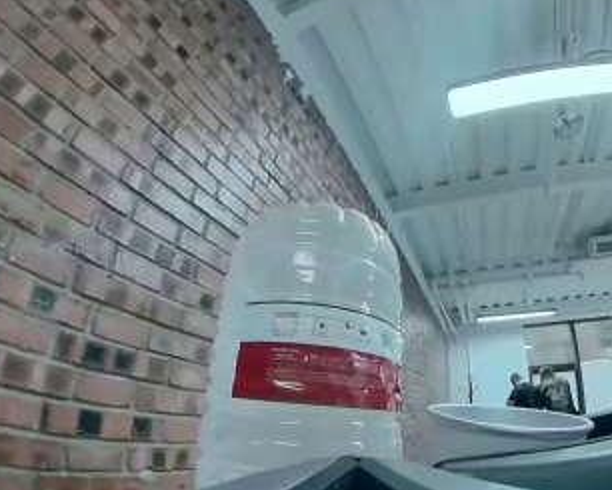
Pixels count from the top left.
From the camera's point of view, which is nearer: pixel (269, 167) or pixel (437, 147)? pixel (269, 167)
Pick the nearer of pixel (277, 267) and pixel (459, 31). pixel (277, 267)
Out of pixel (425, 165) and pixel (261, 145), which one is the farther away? pixel (425, 165)
